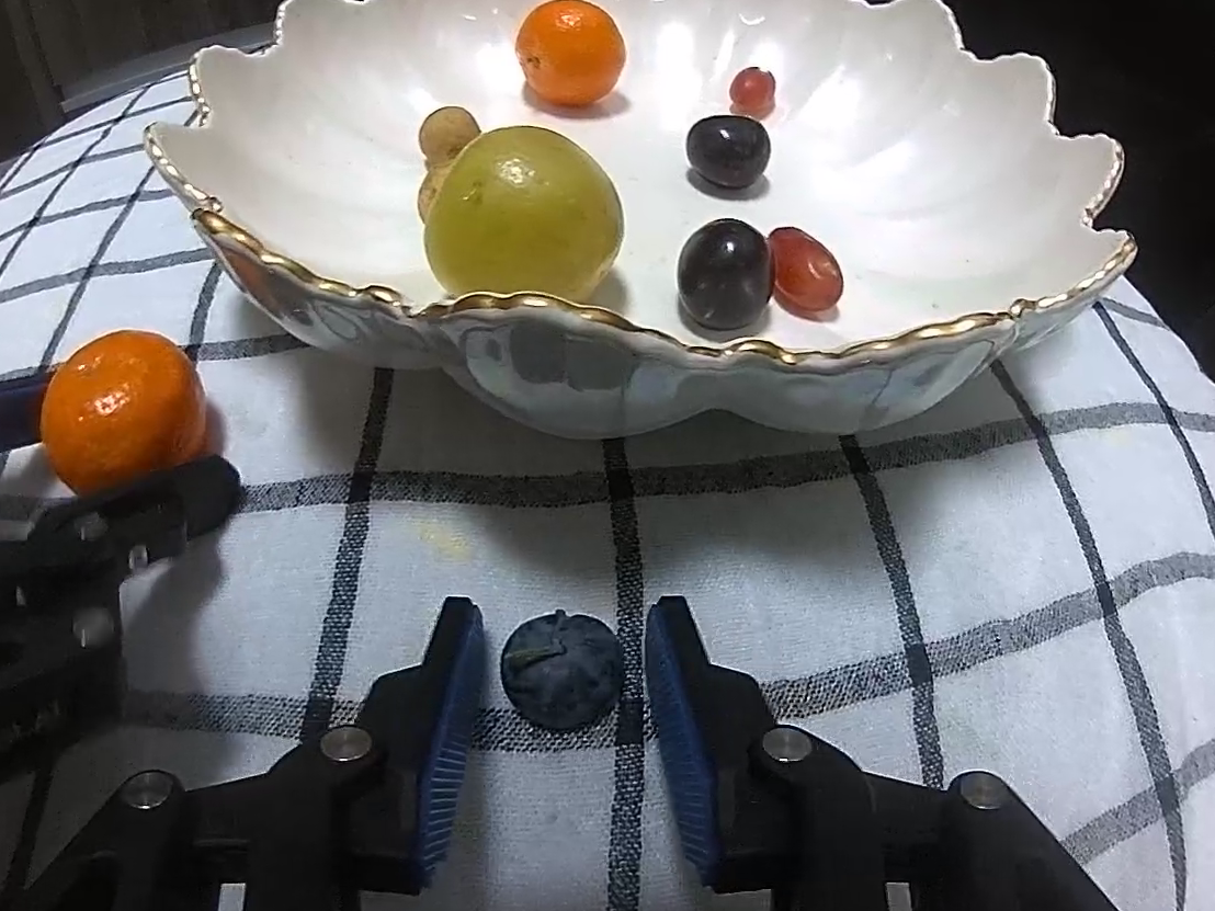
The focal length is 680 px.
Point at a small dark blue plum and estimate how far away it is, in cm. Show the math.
Pixel: (563, 662)
Edge pixels: (500, 671), (622, 671)
Apparent span = 622 - 500 = 122 px
Physical span ≈ 2.2 cm
Depth = focal length · physical span / apparent span = 680 · 2.2 / 122 = 12.3 cm
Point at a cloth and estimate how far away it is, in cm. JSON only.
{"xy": [1062, 582], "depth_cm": 12.7}
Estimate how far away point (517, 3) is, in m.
0.261
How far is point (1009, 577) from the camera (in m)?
0.130
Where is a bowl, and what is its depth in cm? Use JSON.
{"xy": [922, 157], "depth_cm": 21.0}
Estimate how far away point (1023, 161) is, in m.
0.167
